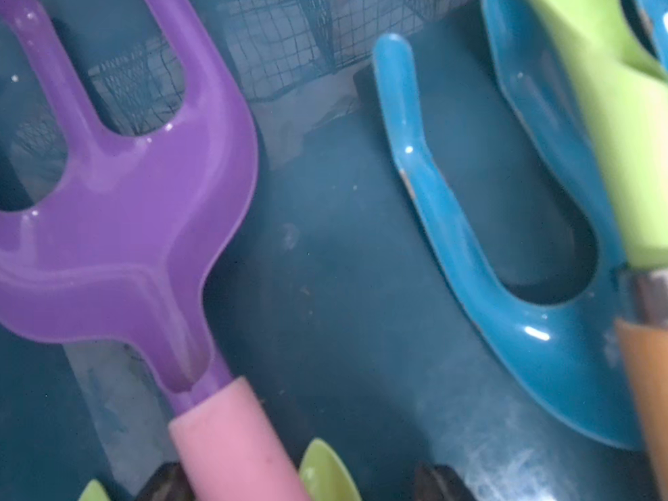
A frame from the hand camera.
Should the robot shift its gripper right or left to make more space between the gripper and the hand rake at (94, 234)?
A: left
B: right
B: right
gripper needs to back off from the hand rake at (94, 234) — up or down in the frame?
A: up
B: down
B: down
